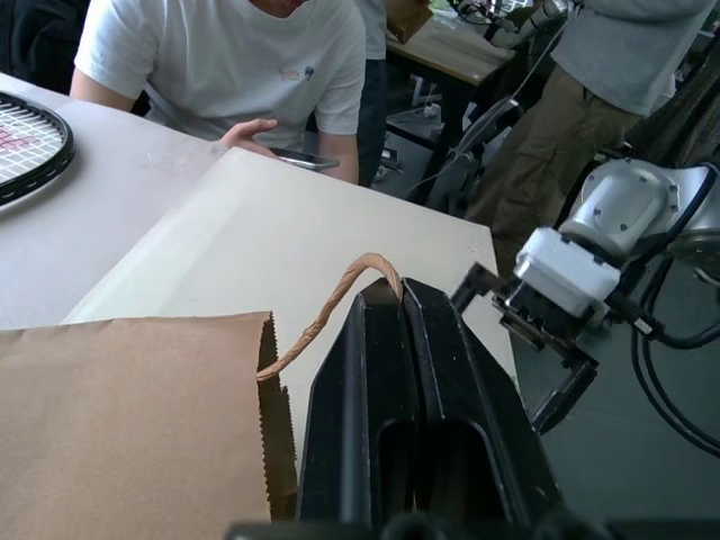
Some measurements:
> What distance separates the surface at x=645, y=322 from the surface at x=416, y=302?
Straight line: 24.3 centimetres.
> Camera-to-surface at x=416, y=302 range?
The surface at x=416, y=302 sits about 8.1 centimetres away.
> I'd like to know which is nearer the camera: the surface at x=645, y=322 or the surface at x=343, y=192.
Closer: the surface at x=645, y=322
> State how much farther from the camera the surface at x=3, y=55 is than the surface at x=588, y=260.
About 42.1 centimetres.
